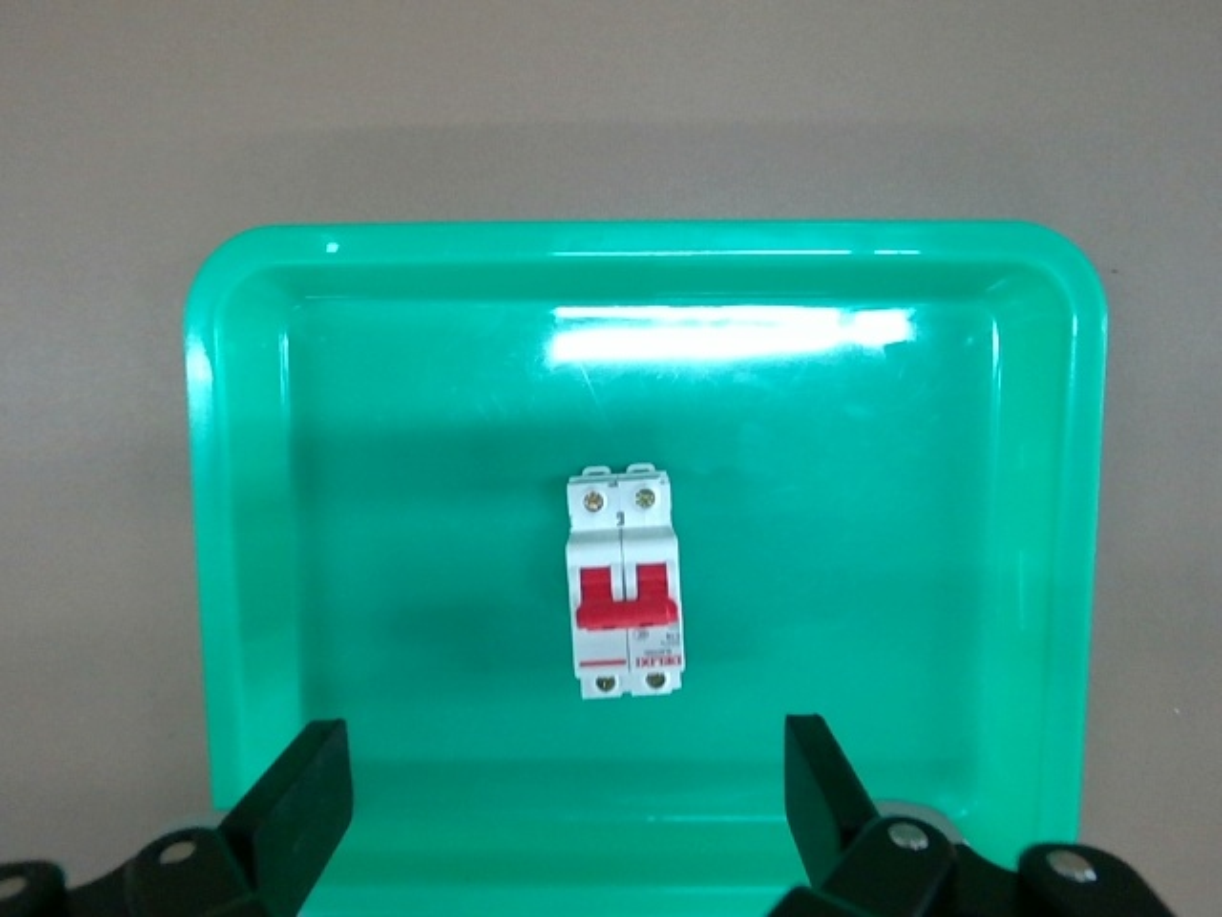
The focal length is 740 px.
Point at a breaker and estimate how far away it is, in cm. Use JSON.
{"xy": [627, 583], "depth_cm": 23.4}
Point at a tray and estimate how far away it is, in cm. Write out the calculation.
Location: (917, 572)
Opposite edges: (199, 570), (1095, 570)
Apparent size = 1095 - 199 = 896 px
Real size: about 33.3 cm
Distance = focal length * real size / apparent size = 740 * 33.3 / 896 = 27.5 cm
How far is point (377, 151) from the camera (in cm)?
28.5
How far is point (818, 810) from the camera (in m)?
0.123
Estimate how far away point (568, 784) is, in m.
0.308
